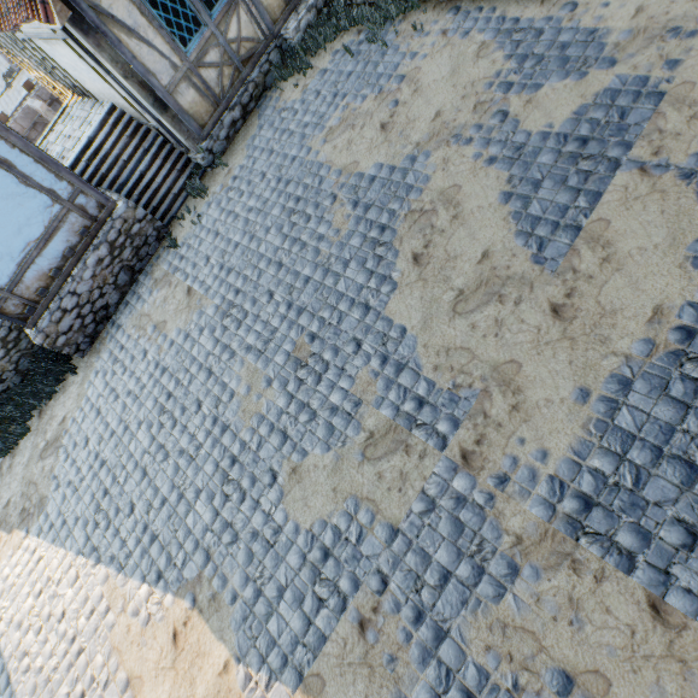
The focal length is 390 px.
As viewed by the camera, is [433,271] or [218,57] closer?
[433,271]

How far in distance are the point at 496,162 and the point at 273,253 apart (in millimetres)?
3823

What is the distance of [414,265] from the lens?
5536mm

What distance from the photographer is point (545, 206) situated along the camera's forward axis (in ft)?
16.3

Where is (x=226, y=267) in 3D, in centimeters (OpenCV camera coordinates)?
(-231, -153, 737)

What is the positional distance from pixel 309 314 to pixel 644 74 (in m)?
5.41

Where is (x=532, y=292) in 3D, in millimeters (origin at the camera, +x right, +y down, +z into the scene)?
(2224, -677, 4661)

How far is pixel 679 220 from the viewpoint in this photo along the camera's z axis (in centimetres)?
422

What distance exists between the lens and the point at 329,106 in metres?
7.63

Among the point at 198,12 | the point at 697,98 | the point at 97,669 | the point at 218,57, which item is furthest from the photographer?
the point at 218,57

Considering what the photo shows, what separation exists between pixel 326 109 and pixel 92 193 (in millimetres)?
4750

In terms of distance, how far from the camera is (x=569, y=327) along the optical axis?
14.2 feet

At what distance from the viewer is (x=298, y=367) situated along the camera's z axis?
5.83 m

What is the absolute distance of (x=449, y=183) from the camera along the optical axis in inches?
227

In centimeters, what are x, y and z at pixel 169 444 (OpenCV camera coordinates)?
(-300, 161, 646)

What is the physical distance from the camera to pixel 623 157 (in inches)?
187

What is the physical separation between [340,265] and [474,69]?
151 inches

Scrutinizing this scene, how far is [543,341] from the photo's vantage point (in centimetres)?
441

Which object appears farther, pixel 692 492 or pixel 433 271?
pixel 433 271

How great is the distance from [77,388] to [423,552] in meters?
7.76

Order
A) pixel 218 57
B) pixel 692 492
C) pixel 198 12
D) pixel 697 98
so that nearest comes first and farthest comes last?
pixel 692 492 < pixel 697 98 < pixel 198 12 < pixel 218 57

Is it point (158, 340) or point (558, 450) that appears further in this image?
point (158, 340)

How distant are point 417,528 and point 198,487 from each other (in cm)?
347
